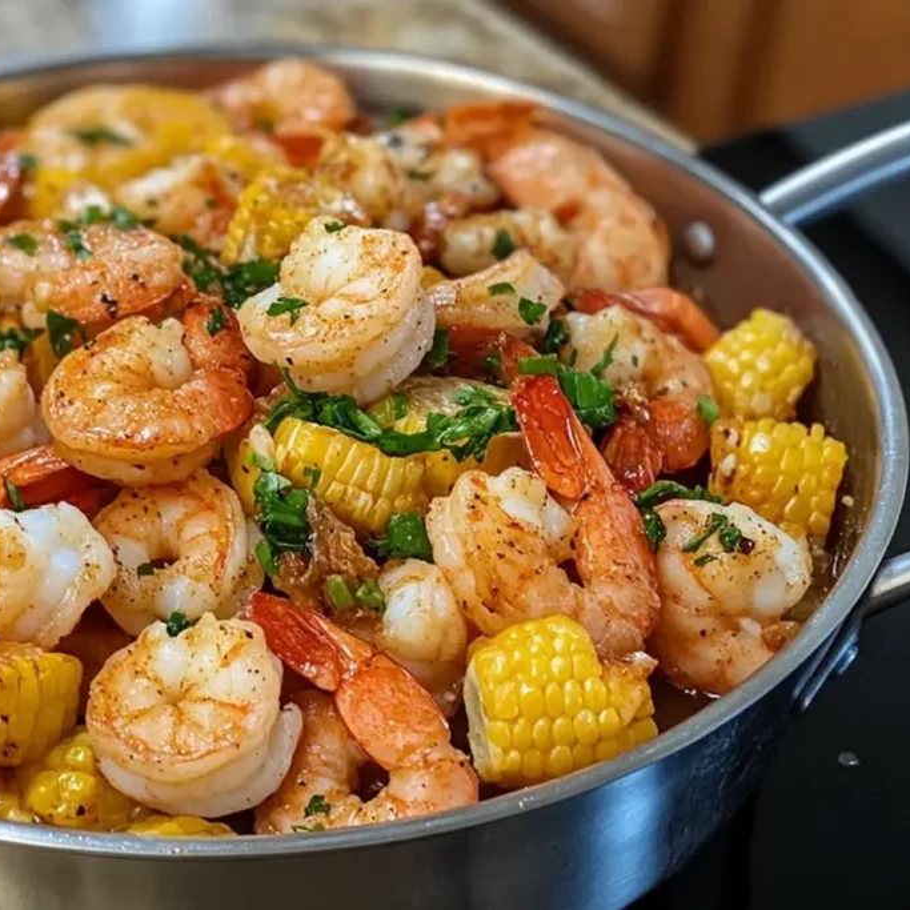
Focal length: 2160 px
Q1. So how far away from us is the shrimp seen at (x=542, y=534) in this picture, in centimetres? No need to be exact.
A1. 48 centimetres

